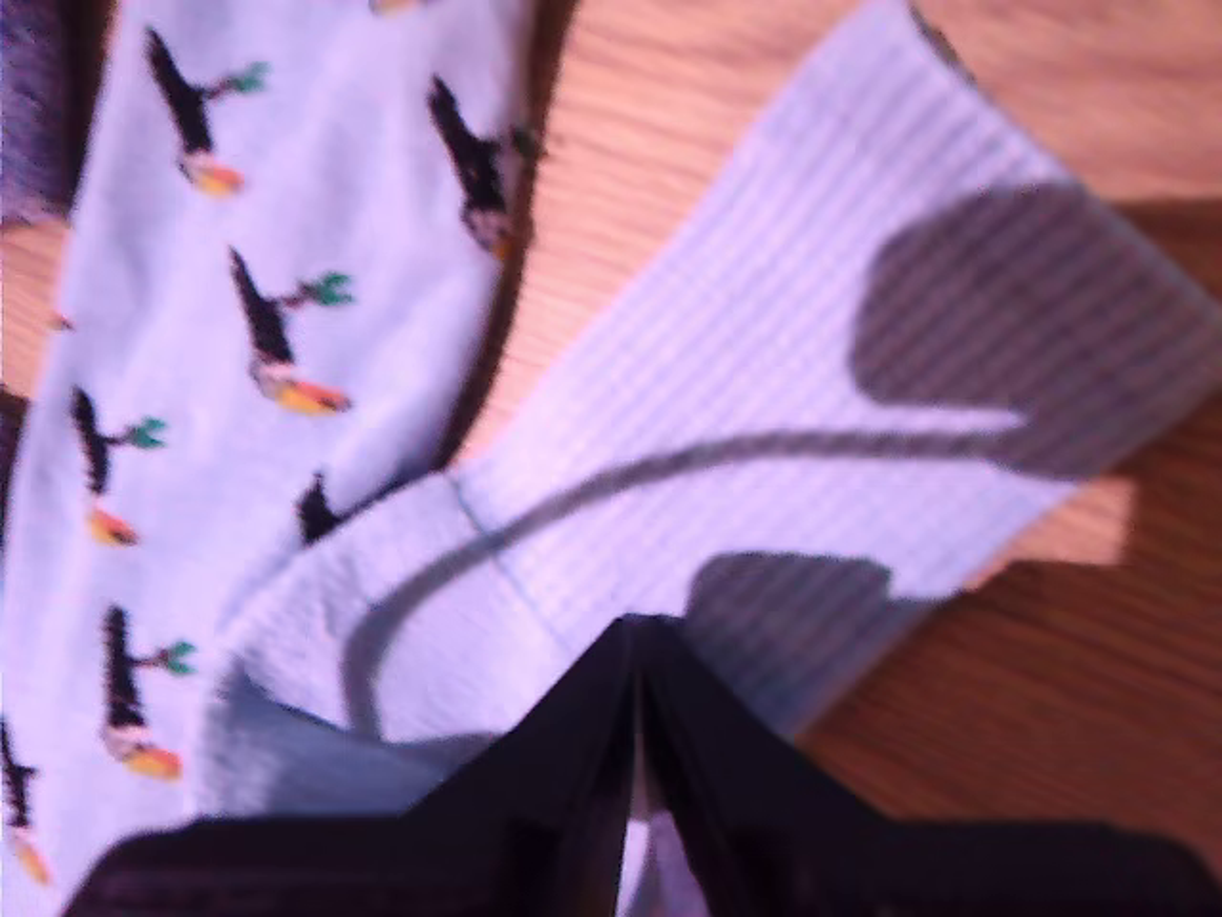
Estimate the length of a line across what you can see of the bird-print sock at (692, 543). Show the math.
Physical size: about 6.4 cm
Endpoints: (541, 388), (839, 694)
Size in pixels = sqrt((839 - 541)^2 + (694 - 388)^2) = 427 px
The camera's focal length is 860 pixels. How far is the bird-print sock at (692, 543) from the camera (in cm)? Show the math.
Distance from the camera = focal length * physical size / size in pixels = 860 * 6.4 / 427 = 12.9 cm
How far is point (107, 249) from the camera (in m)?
0.148
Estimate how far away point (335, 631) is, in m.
0.141
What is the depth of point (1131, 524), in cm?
12.0
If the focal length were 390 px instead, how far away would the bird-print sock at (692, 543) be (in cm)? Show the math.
Distance from the camera = focal length * physical size / size in pixels = 390 * 6.4 / 427 = 5.8 cm
